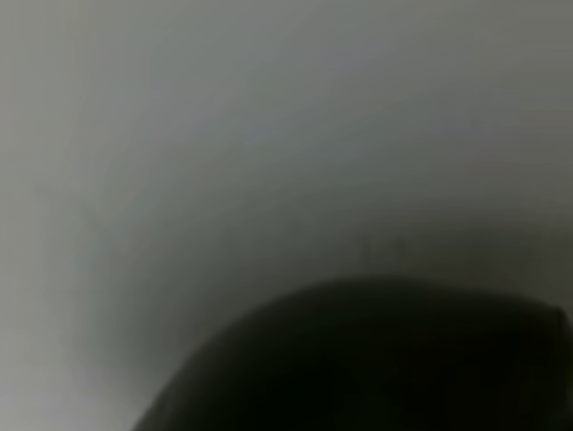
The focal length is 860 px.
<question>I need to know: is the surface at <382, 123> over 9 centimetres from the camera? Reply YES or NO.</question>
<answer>YES</answer>
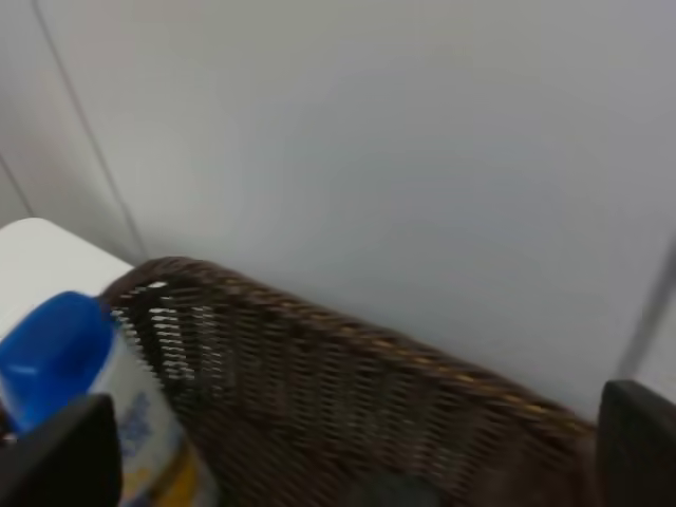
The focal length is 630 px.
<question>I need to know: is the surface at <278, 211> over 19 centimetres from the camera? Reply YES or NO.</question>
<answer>YES</answer>
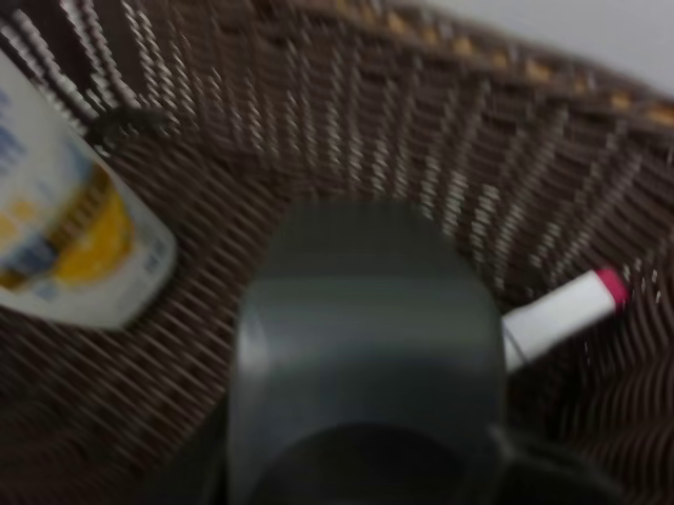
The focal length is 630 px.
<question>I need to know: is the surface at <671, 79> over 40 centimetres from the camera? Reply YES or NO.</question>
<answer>NO</answer>
